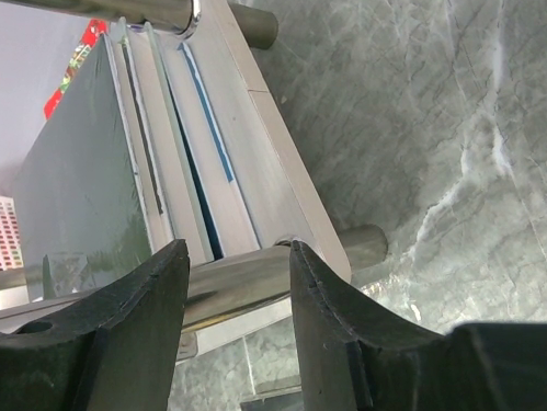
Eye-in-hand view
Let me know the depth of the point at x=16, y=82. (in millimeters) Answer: Close to 547 millimeters.
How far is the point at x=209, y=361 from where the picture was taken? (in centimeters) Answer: 38.6 centimeters from the camera.
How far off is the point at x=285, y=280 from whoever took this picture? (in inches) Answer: Roughly 7.4 inches from the viewpoint.
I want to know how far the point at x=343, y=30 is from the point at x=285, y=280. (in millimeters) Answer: approx 150 millimeters
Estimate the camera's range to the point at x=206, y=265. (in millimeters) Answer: That's 174 millimeters.
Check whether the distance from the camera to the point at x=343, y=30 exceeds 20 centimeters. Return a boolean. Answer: True
